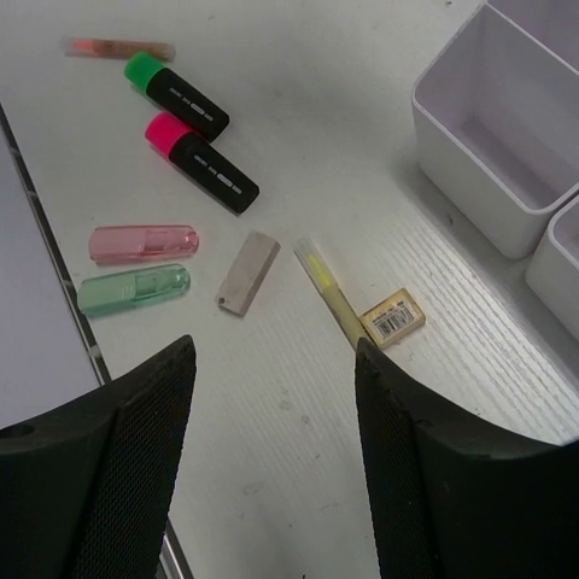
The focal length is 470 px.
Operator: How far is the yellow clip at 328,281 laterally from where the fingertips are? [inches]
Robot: right: 1.1
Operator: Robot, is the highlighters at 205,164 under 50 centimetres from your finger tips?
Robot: yes
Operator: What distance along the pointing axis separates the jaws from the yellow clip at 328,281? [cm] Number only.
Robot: 11.2
